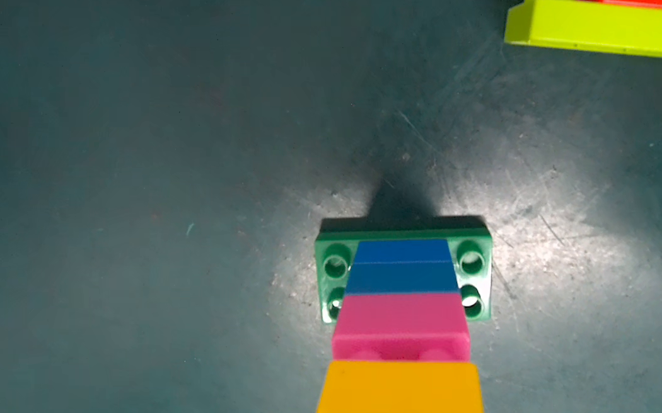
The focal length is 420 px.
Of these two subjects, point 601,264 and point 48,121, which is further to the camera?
point 48,121

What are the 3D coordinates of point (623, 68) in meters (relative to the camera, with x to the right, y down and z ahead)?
(0.095, -0.042, 0.124)

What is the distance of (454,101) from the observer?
138 mm

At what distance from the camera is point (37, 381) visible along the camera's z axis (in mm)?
204

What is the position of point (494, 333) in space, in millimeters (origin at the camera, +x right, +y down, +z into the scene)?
(65, 48, 159)

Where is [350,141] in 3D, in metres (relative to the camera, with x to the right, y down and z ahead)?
(0.008, -0.021, 0.148)

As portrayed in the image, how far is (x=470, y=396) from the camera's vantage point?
8.0 cm

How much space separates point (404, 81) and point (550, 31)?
0.050 metres

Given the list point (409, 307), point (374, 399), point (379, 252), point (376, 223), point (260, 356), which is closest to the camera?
point (374, 399)

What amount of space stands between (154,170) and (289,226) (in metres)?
0.050

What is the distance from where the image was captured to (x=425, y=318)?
9.9 cm

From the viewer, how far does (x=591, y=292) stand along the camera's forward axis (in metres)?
0.147

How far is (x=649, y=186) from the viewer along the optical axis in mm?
132

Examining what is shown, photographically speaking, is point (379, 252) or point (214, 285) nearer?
point (379, 252)

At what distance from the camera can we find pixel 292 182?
15.7 cm

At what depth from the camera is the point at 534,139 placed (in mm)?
136

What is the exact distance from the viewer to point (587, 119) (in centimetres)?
13.0

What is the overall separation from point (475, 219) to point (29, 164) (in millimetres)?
162

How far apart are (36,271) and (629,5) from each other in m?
0.220

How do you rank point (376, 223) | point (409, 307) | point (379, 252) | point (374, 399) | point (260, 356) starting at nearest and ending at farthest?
point (374, 399) < point (409, 307) < point (379, 252) < point (376, 223) < point (260, 356)

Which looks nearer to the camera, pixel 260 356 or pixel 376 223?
pixel 376 223

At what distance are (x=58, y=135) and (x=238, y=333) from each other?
0.303 feet

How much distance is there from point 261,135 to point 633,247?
140 mm
